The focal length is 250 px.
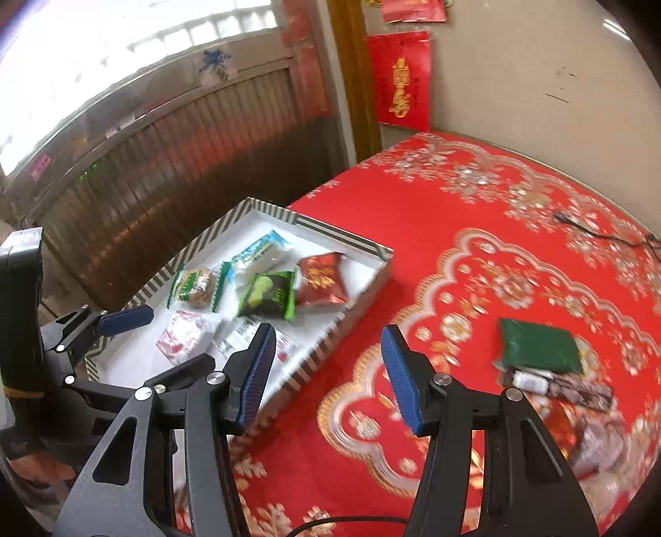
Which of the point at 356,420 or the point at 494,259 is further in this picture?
the point at 494,259

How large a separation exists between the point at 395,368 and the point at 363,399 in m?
0.101

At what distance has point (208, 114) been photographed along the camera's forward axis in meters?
0.371

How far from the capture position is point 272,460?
15.2cm

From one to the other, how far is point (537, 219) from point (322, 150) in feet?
1.726

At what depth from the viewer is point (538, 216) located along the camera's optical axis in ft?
0.860

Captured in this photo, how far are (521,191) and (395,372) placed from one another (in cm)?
38.8

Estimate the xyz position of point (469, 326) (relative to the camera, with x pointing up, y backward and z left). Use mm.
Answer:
(-49, -195, -125)

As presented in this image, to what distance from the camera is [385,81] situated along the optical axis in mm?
502

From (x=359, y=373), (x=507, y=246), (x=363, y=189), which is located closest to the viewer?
(x=359, y=373)

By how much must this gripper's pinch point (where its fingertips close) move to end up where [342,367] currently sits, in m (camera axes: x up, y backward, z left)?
(-0.042, -0.068, -0.011)

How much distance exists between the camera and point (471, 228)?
0.886 ft

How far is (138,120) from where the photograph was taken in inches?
10.94

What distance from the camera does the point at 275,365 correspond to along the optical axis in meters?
0.191

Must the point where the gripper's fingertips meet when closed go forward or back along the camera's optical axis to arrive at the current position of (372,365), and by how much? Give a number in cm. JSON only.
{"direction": "forward", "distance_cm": 6.4}

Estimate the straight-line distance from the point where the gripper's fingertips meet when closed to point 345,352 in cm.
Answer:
8.4

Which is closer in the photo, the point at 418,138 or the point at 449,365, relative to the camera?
the point at 449,365

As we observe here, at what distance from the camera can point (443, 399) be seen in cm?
6.7

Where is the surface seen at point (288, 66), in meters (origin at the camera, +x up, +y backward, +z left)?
(0.442, -0.416, 0.083)

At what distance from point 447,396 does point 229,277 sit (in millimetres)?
263

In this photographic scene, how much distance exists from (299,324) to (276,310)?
0.025m

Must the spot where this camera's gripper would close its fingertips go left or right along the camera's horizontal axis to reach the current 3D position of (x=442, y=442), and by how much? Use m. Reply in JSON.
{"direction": "right", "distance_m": 0.029}

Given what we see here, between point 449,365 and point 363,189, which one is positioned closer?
point 449,365

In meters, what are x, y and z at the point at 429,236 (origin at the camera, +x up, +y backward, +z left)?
(0.039, -0.275, -0.118)

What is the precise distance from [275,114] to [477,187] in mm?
427

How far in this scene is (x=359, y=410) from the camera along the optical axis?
6.70 inches

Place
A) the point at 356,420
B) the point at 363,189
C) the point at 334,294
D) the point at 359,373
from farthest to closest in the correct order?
the point at 363,189
the point at 334,294
the point at 359,373
the point at 356,420
